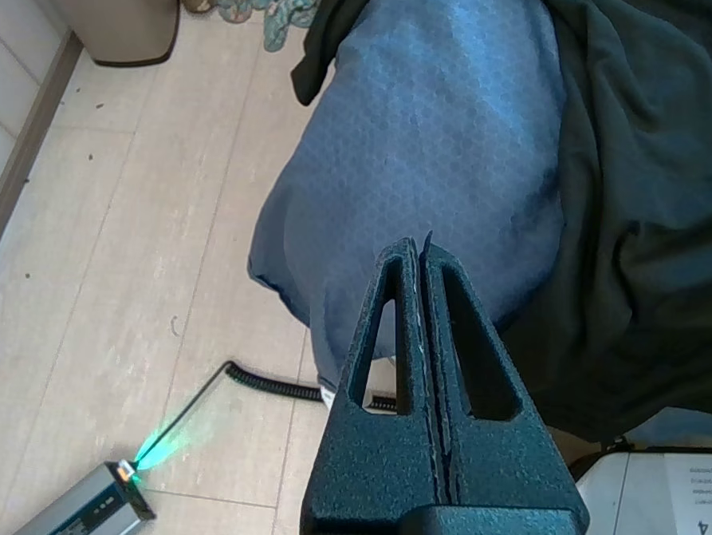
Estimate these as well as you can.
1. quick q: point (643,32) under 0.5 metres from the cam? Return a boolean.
True
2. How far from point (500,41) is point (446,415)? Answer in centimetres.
28.5
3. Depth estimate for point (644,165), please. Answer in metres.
0.243
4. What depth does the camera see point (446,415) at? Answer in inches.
3.2
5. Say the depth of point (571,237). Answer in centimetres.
24.9
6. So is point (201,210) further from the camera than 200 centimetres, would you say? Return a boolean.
False
